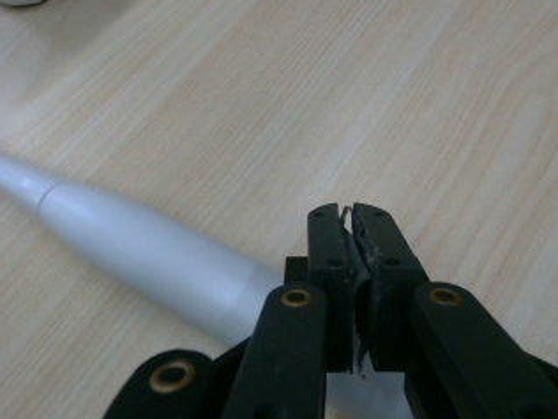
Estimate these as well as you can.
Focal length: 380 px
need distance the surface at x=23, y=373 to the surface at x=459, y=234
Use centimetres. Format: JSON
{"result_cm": 14.3}
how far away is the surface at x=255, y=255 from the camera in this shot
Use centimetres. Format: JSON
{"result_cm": 12.8}
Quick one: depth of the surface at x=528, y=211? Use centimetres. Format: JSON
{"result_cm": 12.0}
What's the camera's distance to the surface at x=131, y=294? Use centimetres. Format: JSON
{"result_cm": 12.9}
